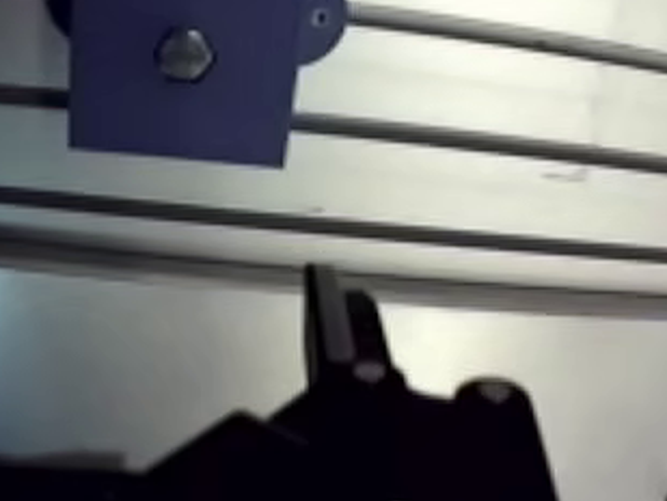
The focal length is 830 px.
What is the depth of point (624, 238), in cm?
37.8
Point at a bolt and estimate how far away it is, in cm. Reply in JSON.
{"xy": [184, 55], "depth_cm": 26.1}
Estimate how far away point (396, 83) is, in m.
0.341
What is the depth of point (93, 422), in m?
0.420
